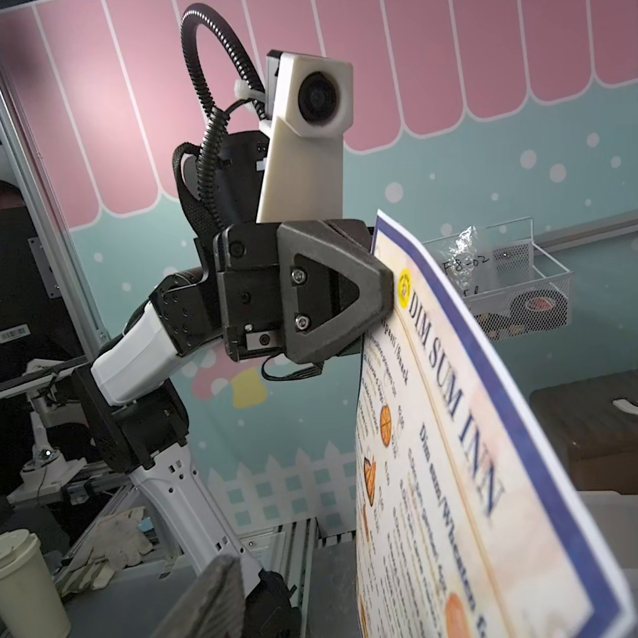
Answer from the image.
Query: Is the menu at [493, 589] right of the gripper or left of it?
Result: right
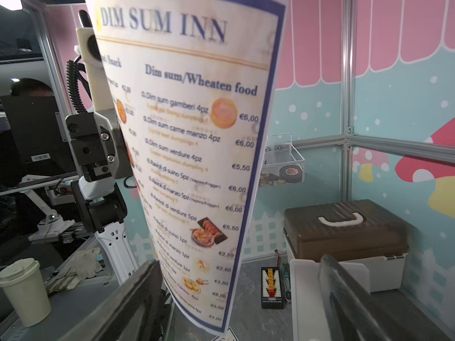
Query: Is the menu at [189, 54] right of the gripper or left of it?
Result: left
